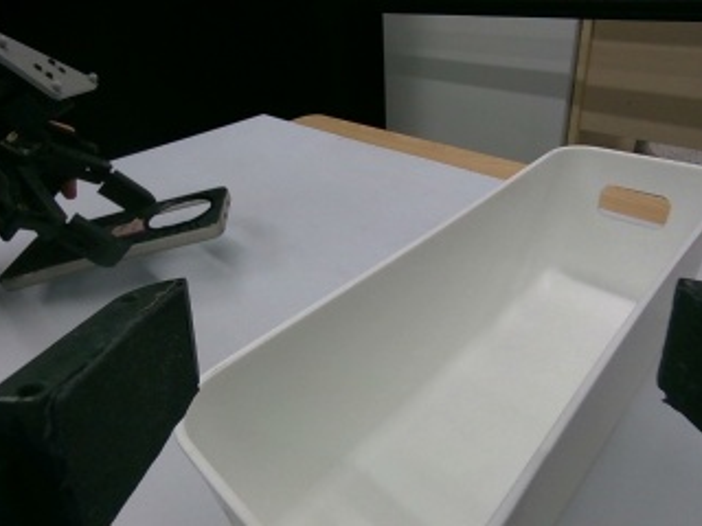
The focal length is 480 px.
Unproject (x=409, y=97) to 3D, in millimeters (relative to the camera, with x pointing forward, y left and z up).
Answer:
(1784, -222, 625)

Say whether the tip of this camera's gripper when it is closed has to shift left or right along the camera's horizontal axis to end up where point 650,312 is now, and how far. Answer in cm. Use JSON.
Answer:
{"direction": "right", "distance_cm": 9.6}

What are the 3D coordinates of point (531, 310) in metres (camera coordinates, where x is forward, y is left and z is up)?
(0.301, -0.118, -0.031)

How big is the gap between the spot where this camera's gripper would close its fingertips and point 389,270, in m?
0.09

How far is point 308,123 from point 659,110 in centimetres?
104.3

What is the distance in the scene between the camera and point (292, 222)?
44.4 centimetres

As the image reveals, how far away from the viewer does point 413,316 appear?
0.743 feet

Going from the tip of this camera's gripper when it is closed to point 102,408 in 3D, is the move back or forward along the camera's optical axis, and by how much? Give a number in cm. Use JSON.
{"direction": "back", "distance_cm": 4.7}

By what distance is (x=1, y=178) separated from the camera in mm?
303

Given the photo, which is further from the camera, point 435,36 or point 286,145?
point 435,36

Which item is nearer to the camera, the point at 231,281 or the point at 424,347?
the point at 424,347

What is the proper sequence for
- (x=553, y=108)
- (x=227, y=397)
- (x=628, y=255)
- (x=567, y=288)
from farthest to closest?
1. (x=553, y=108)
2. (x=567, y=288)
3. (x=628, y=255)
4. (x=227, y=397)

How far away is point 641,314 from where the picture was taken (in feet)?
0.52

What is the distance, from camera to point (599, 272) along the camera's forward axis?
30.7cm

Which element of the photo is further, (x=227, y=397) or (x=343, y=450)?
(x=343, y=450)

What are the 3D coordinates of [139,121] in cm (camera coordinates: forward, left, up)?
(116.4, 50.2, 33.7)

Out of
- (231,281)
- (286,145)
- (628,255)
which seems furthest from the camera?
(286,145)

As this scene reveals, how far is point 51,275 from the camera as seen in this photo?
13.78 inches

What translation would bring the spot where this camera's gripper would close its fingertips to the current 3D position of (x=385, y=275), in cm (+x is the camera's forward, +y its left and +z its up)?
(8.9, 0.2, 0.3)

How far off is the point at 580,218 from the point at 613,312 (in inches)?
2.53

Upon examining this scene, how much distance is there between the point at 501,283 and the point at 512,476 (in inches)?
4.55

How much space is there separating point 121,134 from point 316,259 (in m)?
0.96

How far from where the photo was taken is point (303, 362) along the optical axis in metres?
0.18

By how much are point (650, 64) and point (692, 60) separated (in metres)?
0.10

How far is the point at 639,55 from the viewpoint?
1216 mm

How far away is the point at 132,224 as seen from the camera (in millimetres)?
380

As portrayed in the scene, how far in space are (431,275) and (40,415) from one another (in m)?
0.19
